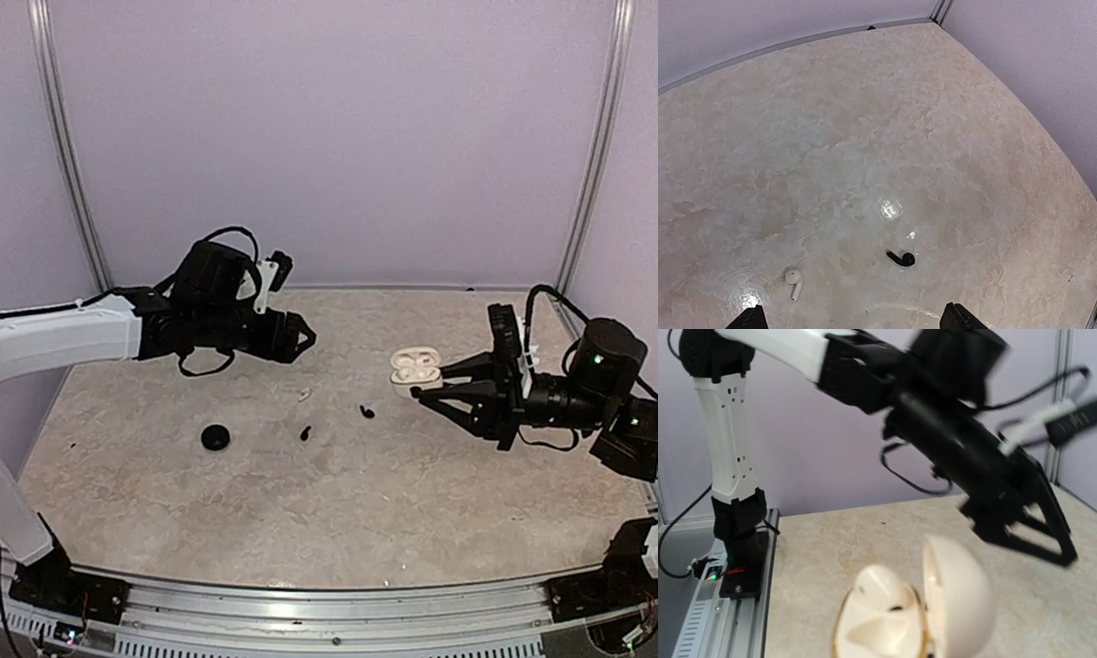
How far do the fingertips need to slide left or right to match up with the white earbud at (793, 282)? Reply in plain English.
For the white earbud at (793, 282): 58 millimetres to the left.
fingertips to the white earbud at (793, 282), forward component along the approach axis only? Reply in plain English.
Still 131 millimetres.
